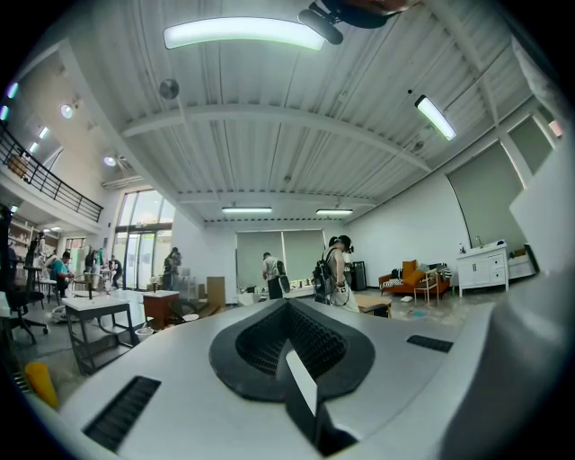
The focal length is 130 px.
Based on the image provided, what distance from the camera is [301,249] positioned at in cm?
530.0

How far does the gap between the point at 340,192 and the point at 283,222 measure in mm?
2469

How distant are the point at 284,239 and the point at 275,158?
3.448 meters

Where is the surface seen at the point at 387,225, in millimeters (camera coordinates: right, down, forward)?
(3113, -178, 3652)

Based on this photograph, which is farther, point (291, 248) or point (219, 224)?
point (291, 248)

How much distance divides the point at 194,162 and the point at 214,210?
2038 millimetres

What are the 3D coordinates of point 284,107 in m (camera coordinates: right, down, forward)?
(-0.038, -1.462, 1.272)

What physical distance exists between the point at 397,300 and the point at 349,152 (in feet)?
11.158

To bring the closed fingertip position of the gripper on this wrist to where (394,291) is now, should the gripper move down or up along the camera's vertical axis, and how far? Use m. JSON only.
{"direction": "down", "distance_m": 1.466}

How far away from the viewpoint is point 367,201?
3713mm

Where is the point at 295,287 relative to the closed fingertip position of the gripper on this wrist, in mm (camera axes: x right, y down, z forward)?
(272, 2068, 4666)

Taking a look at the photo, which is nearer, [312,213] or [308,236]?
[312,213]

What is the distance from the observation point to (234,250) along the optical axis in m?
4.489

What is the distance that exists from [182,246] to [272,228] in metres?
3.257

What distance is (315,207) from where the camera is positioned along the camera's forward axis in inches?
168.16

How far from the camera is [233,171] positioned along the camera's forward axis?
7.544 feet

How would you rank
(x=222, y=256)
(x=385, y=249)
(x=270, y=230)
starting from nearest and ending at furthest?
(x=385, y=249)
(x=222, y=256)
(x=270, y=230)

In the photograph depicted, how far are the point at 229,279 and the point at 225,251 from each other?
39.02 inches

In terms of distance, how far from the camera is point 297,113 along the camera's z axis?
4.215ft

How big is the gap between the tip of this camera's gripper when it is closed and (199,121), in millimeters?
2144

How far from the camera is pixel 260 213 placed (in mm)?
4316

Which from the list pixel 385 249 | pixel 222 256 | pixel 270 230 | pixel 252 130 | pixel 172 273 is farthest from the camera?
pixel 270 230

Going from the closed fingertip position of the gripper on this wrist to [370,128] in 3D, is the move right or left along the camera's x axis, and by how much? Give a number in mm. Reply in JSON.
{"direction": "right", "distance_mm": 1225}

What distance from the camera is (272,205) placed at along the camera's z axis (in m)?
3.795

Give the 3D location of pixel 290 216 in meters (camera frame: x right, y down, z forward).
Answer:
(0.110, -0.525, 4.795)

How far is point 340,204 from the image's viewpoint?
363.2 cm

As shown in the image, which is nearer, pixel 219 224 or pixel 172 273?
pixel 172 273
